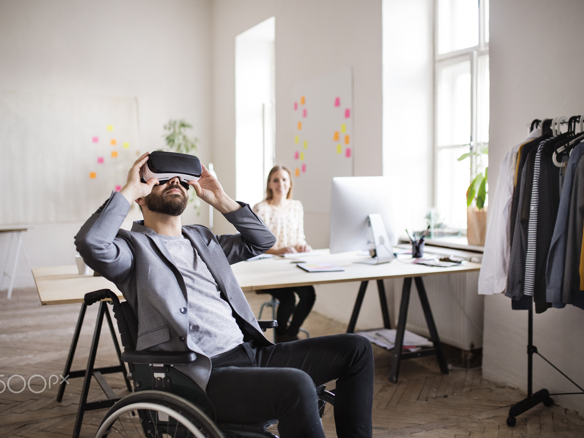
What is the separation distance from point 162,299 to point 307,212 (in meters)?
3.26

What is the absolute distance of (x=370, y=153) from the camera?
4.00 meters

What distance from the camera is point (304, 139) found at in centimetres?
481

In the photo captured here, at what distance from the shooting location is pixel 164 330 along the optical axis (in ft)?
5.15

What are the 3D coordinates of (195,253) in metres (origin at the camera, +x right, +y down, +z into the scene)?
(-0.35, 0.12, 1.84)

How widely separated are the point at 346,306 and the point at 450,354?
1077mm

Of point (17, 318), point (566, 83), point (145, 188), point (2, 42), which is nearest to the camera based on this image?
point (145, 188)

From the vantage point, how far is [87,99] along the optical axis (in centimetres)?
601

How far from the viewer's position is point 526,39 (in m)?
2.81

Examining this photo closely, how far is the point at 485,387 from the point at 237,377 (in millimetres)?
1977

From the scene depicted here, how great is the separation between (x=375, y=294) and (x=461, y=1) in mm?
2329

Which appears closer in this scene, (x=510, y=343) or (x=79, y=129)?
(x=510, y=343)

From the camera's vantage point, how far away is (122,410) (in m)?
1.49

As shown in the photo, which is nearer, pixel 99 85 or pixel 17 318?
pixel 17 318

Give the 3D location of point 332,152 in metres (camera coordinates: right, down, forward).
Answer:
(0.35, -0.57, 4.42)

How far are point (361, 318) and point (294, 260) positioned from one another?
1350mm

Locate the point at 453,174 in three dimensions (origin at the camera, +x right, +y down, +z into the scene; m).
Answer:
(1.26, -0.35, 3.95)

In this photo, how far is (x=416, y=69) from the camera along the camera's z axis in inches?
154

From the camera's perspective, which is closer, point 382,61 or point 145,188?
point 145,188

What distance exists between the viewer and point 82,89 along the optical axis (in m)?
5.99

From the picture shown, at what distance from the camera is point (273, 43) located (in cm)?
617

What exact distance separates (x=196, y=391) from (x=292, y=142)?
12.2 feet

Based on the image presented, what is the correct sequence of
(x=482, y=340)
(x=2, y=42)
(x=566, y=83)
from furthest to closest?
(x=2, y=42)
(x=482, y=340)
(x=566, y=83)
